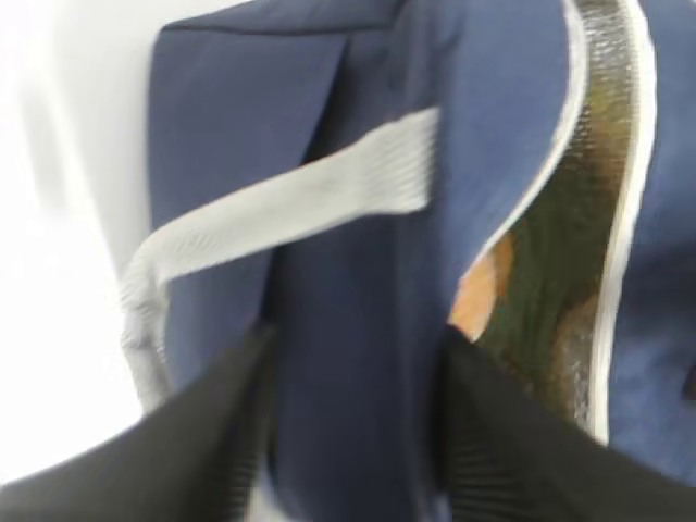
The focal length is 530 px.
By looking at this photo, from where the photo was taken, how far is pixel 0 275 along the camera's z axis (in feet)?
0.778

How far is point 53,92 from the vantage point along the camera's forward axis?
245mm

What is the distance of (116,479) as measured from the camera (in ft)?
0.212

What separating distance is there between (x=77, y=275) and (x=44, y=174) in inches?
1.92

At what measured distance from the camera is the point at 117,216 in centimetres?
26.6

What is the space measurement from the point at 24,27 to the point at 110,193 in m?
0.079

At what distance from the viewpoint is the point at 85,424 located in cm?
26.2

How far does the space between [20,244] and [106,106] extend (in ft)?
0.246

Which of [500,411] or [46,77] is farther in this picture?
[46,77]

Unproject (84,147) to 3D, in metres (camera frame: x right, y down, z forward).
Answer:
(-0.124, -0.045, 0.254)

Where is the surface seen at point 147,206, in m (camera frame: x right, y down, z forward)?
(-0.101, -0.019, 0.271)

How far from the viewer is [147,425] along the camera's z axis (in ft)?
0.257

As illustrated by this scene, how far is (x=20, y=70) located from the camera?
9.30 inches

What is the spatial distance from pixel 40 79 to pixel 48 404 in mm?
148

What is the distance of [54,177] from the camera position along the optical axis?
0.248 meters

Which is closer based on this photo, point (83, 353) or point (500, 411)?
point (500, 411)
